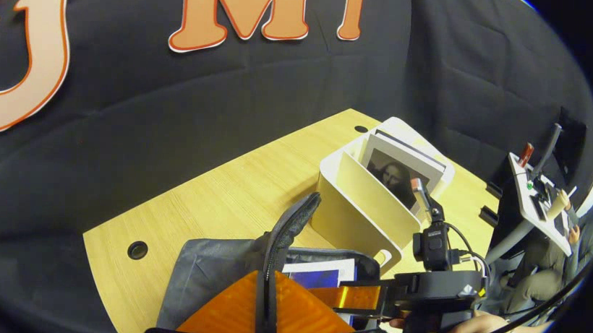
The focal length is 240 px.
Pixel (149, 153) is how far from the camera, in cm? 45 cm
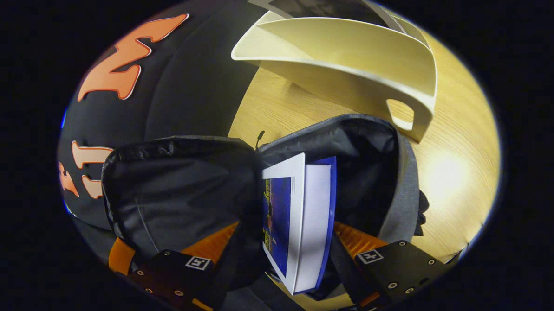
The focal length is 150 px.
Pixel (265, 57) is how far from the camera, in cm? 12 cm
